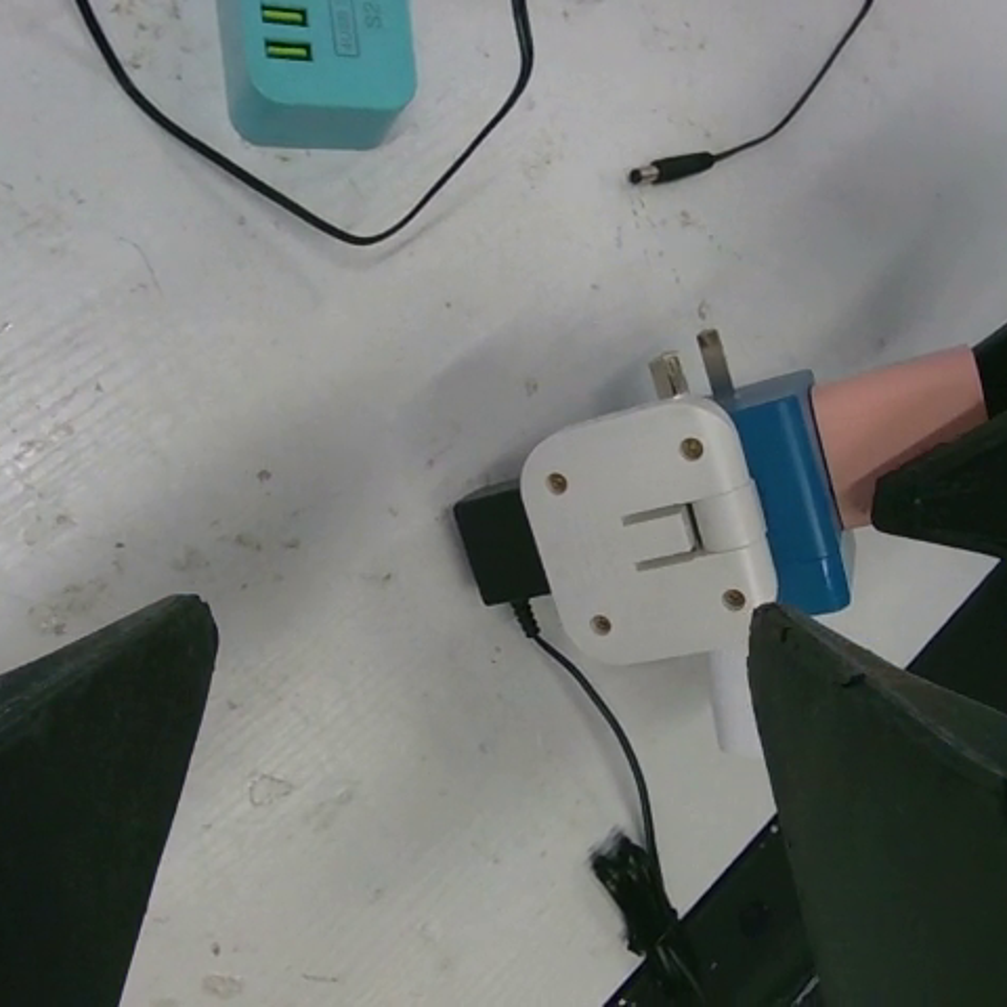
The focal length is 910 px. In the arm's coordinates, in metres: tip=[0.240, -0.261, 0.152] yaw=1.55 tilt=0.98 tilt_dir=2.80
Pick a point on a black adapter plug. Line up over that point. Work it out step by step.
Black adapter plug: pixel (504, 561)
Where the gripper would land: (297, 578)
Error right in the picture ≈ 0.057 m
Error up in the picture ≈ 0.005 m
Picture right, in the arm's axes = (cos(yaw), sin(yaw)) = (cos(1.55), sin(1.55)) = (0.021, 1.000)
Picture up, in the arm's axes = (-sin(yaw), cos(yaw)) = (-1.000, 0.021)
Move = error right · picture right + error up · picture up = 0.057 · (0.021, 1.000) + 0.005 · (-1.000, 0.021) = (-0.004, 0.057) m
Goal = tip + move = (0.240, -0.261) + (-0.004, 0.057) = (0.236, -0.204) m
Length of the move = √((-0.004)² + 0.057²) = 0.057 m
Lined up already (within 0.02 m)? 0.057 ≥ 0.02, so no
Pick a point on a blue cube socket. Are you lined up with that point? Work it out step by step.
Blue cube socket: pixel (319, 53)
Where the gripper would land: (297, 578)
Error right in the picture ≈ -0.003 m
Error up in the picture ≈ 0.146 m
Picture right, in the arm's axes = (cos(yaw), sin(yaw)) = (cos(1.55), sin(1.55)) = (0.021, 1.000)
Picture up, in the arm's axes = (-sin(yaw), cos(yaw)) = (-1.000, 0.021)
Move = error right · picture right + error up · picture up = -0.003 · (0.021, 1.000) + 0.146 · (-1.000, 0.021) = (-0.146, 0.000) m
Goal = tip + move = (0.240, -0.261) + (-0.146, 0.000) = (0.094, -0.261) m
Length of the move = √((-0.146)² + 0.000²) = 0.146 m
Lined up (within 0.02 m)? 0.146 ≥ 0.02, so no
